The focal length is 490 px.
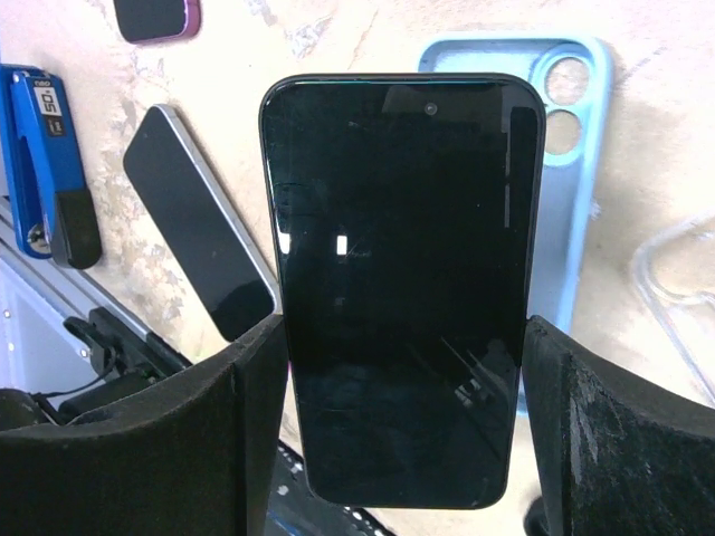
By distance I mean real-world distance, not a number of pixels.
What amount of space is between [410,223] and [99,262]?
1.245ft

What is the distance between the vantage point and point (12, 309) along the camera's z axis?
57.2 cm

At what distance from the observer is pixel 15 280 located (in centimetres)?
54.1

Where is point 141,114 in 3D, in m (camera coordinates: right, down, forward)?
(-0.140, -0.101, 0.335)

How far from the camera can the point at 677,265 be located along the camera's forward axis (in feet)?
0.520

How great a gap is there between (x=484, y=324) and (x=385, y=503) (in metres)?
0.078

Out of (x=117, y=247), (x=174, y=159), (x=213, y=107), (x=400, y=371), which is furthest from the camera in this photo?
(x=117, y=247)

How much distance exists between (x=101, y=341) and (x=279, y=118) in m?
0.369

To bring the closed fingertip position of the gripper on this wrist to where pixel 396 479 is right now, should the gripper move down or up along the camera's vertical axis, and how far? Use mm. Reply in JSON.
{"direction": "down", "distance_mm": 54}

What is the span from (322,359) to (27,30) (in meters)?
0.399

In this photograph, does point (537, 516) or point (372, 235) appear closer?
point (372, 235)

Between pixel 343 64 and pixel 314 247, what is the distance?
12.6cm

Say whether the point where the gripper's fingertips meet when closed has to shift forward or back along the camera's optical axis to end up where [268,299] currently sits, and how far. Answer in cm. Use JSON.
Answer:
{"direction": "forward", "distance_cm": 14.5}

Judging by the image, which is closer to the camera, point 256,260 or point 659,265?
point 659,265

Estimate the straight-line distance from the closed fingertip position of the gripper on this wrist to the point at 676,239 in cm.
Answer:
10.0

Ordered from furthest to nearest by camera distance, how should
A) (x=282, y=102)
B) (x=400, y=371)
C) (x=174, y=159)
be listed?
(x=174, y=159) → (x=400, y=371) → (x=282, y=102)

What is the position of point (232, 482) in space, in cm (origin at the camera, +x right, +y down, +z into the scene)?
(-2.5, 4.4, 10.1)

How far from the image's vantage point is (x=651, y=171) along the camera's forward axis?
0.514ft

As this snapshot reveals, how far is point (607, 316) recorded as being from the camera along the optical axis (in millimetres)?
179

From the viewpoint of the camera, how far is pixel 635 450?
0.226ft

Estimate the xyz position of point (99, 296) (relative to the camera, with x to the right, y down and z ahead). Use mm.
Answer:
(-219, 25, 442)

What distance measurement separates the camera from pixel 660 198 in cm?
15.7

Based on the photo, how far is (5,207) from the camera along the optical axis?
1.725ft

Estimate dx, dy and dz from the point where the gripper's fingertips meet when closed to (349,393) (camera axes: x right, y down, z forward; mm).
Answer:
(-18, 21, 1)

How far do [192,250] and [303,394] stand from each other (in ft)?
0.658

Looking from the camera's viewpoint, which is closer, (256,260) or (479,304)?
(479,304)

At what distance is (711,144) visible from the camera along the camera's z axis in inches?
5.67
